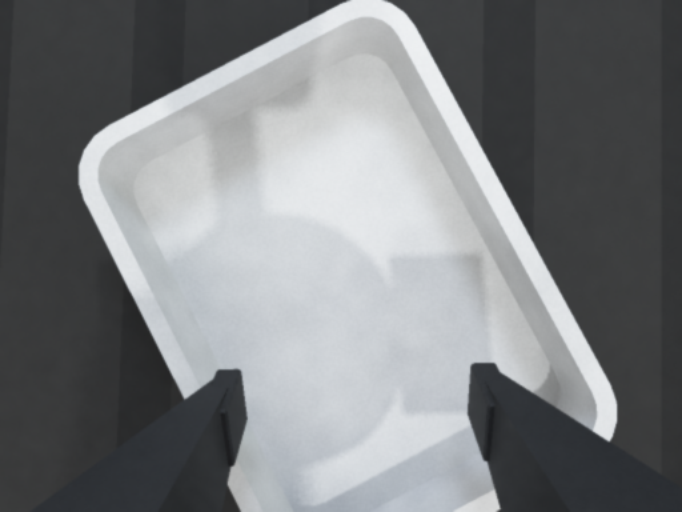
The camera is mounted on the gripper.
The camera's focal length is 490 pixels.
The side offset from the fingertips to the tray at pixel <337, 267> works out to 0.5 cm to the left.
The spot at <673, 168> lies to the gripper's right.
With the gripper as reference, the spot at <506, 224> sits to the right.
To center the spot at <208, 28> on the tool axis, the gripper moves 4.9 cm to the left and 9.0 cm up.
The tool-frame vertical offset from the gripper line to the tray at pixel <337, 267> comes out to 1.8 cm up.
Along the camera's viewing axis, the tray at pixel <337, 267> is 15.8 cm out.
